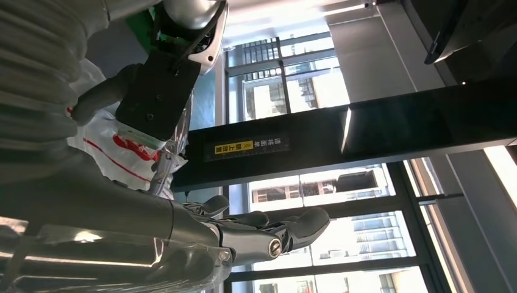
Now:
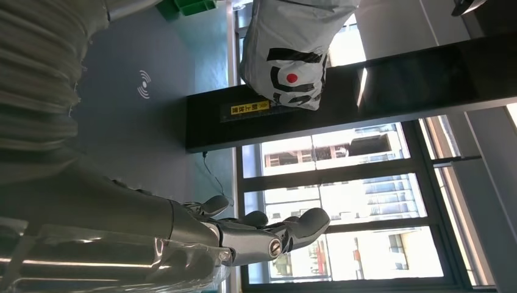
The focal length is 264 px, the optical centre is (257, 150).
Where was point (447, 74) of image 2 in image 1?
[425, 118]
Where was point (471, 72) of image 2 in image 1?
[448, 117]
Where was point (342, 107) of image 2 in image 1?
[327, 147]
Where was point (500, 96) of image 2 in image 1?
[477, 141]
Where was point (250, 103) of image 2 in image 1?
[234, 143]
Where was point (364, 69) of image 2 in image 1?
[348, 111]
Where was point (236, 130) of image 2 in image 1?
[220, 169]
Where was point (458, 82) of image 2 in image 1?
[436, 126]
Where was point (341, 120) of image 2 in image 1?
[326, 161]
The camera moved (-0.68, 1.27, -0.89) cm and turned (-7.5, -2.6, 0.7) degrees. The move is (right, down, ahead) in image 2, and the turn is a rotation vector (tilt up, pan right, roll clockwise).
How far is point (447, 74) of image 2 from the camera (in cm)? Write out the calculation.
Match in image 1: (425, 118)
Lens distortion: small
With the camera's turn undone = (425, 118) rotated by (7.5, 2.6, -0.7) degrees = (446, 78)
Disparity in y = 78 - 74 = 4 px, too small to triangulate
Estimated depth ≈ 53.3 cm
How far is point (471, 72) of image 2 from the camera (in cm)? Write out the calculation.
Match in image 1: (448, 117)
Lens distortion: small
With the camera's turn undone = (448, 117) rotated by (7.5, 2.6, -0.7) degrees = (472, 77)
Disparity in y = 77 - 72 = 5 px, too small to triangulate
Estimated depth ≈ 51.9 cm
